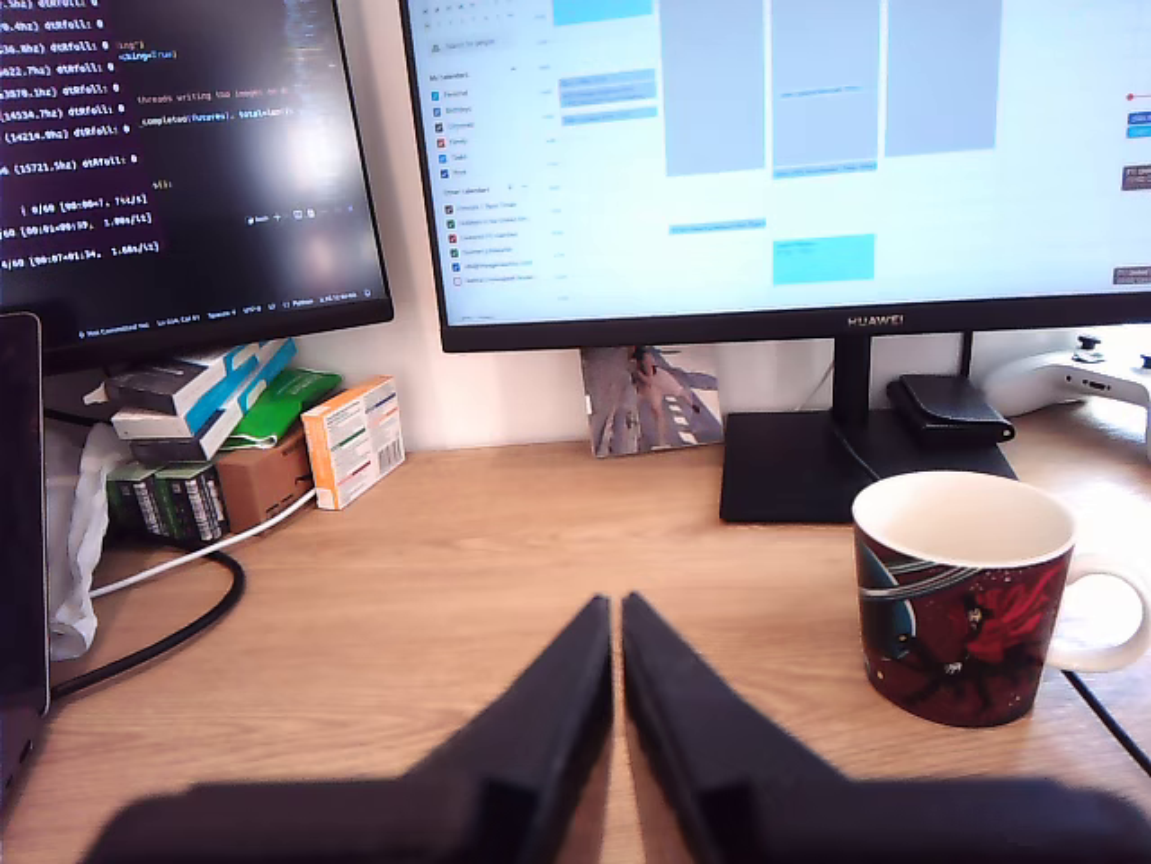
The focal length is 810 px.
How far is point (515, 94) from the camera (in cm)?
47.1
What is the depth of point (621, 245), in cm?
49.2
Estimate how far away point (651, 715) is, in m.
0.095
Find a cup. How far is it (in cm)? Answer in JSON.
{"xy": [964, 566], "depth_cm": 29.0}
